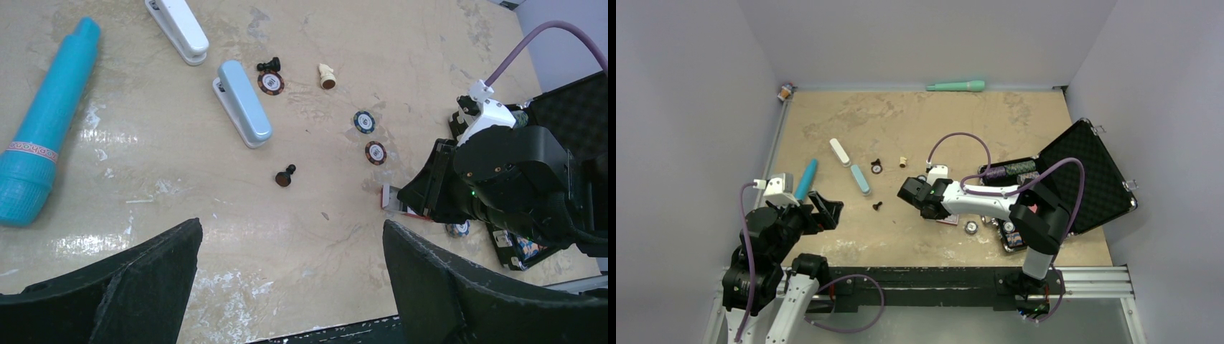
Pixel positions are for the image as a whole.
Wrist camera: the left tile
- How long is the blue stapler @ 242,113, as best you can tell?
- 0.104 meters
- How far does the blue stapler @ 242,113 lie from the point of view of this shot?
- 0.371 meters
